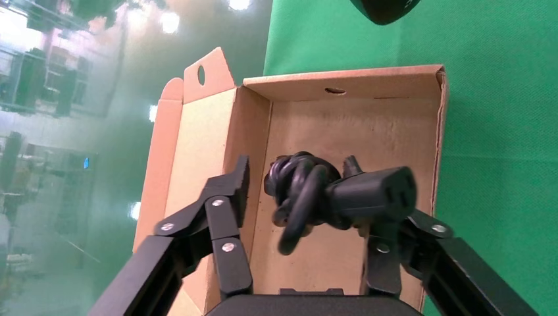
The depth of the spot at 530,174 is 7.4 inches.
The distance from the camera to the spot at 271,261 is 11.3 inches.
In this photo, of the spot at 371,136 and the spot at 252,220, the more distant one is the spot at 252,220.
The distance separating the spot at 271,261 and the spot at 371,136 is roughly 6.1 inches.
